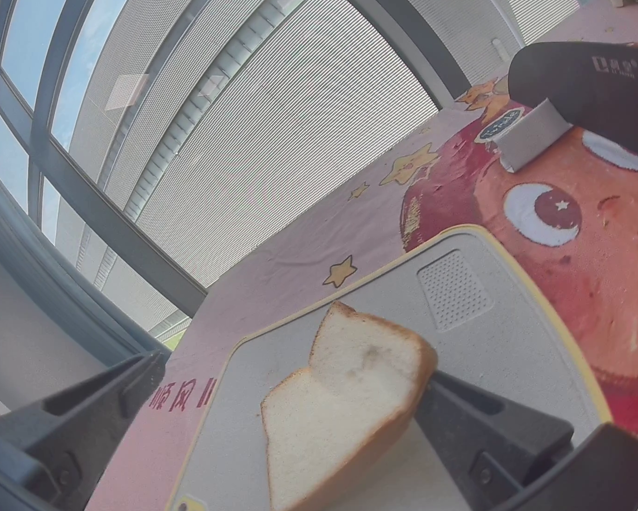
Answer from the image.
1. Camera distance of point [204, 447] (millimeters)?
Roughly 150 mm.
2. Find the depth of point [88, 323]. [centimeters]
Looks like 126.5 cm.
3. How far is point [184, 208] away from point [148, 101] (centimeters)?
Best guess: 44.8 cm.
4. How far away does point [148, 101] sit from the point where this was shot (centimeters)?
Its depth is about 65.5 cm.
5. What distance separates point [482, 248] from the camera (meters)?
I'd say 0.132 m.
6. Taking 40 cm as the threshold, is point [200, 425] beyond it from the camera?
No.
